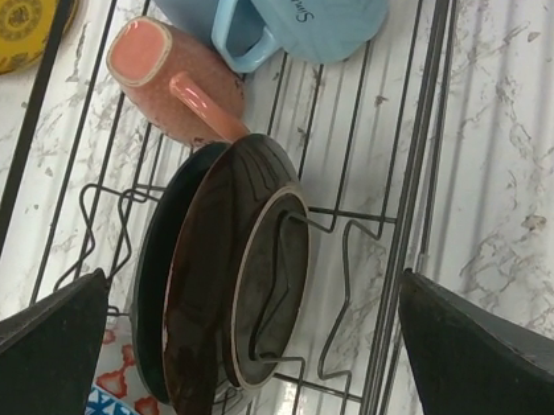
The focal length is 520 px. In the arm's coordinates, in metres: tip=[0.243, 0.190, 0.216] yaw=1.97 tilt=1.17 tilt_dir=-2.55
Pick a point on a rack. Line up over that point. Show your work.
Rack: pixel (347, 119)
Where the gripper would land: (379, 320)
Offset right in the picture ≈ -0.016 m
Offset up in the picture ≈ 0.141 m
Picture right, in the arm's axes = (cos(yaw), sin(yaw)) = (cos(1.97), sin(1.97)) = (-0.389, 0.921)
Picture up, in the arm's axes = (-sin(yaw), cos(yaw)) = (-0.921, -0.389)
Move = offset right * picture right + offset up * picture up = -0.016 * (-0.389, 0.921) + 0.141 * (-0.921, -0.389) = (-0.124, -0.070) m
New position = tip + move = (0.243, 0.190) + (-0.124, -0.070) = (0.119, 0.120) m
Length of the move = sqrt((-0.124)^2 + (-0.070)^2) = 0.142 m
Lined up before the move (within 0.02 m)? 0.142 >= 0.02, so no
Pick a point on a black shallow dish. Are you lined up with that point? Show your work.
Black shallow dish: pixel (164, 226)
Where the gripper would land: (379, 320)
Offset right in the picture ≈ -0.072 m
Offset up in the picture ≈ 0.039 m
Picture right, in the arm's axes = (cos(yaw), sin(yaw)) = (cos(1.97), sin(1.97)) = (-0.389, 0.921)
Picture up, in the arm's axes = (-sin(yaw), cos(yaw)) = (-0.921, -0.389)
Move = offset right * picture right + offset up * picture up = -0.072 * (-0.389, 0.921) + 0.039 * (-0.921, -0.389) = (-0.008, -0.081) m
New position = tip + move = (0.243, 0.190) + (-0.008, -0.081) = (0.235, 0.109) m
Length of the move = sqrt((-0.008)^2 + (-0.081)^2) = 0.081 m
Lined up (within 0.02 m)? 0.081 >= 0.02, so no
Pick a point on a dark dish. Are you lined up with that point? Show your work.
Dark dish: pixel (236, 193)
Where the gripper would land: (379, 320)
Offset right in the picture ≈ -0.039 m
Offset up in the picture ≈ 0.052 m
Picture right, in the arm's axes = (cos(yaw), sin(yaw)) = (cos(1.97), sin(1.97)) = (-0.389, 0.921)
Picture up, in the arm's axes = (-sin(yaw), cos(yaw)) = (-0.921, -0.389)
Move = offset right * picture right + offset up * picture up = -0.039 * (-0.389, 0.921) + 0.052 * (-0.921, -0.389) = (-0.033, -0.056) m
New position = tip + move = (0.243, 0.190) + (-0.033, -0.056) = (0.210, 0.134) m
Length of the move = sqrt((-0.033)^2 + (-0.056)^2) = 0.065 m
Lined up (within 0.02 m)? 0.065 >= 0.02, so no
